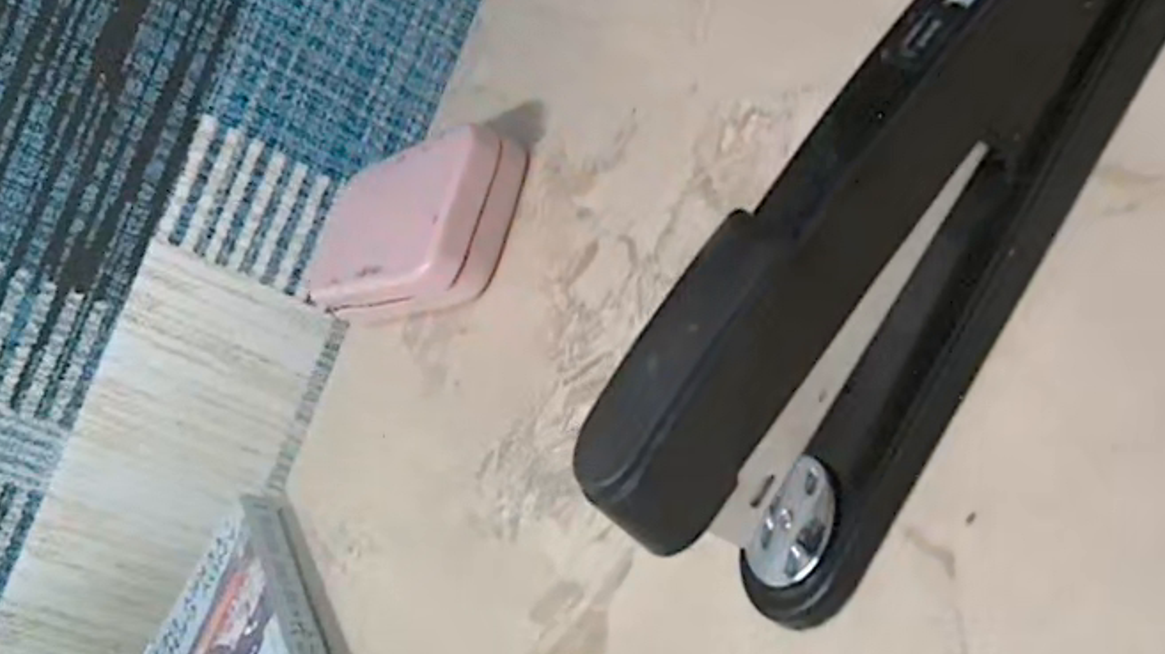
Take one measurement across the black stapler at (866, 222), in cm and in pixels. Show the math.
True size: about 5.5 cm
Endpoints: (780, 173), (1012, 306)
Size in the image = sqrt((1012 - 780)^2 + (306 - 173)^2) = 267 px
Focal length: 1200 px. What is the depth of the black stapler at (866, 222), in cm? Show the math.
Distance from the camera = focal length * true size / size in the image = 1200 * 5.5 / 267 = 24.7 cm
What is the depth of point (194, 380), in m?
0.681
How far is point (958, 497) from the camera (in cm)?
24.4
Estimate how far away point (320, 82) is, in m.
0.683
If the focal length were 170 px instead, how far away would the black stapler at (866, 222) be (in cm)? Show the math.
Distance from the camera = focal length * true size / size in the image = 170 * 5.5 / 267 = 3.5 cm
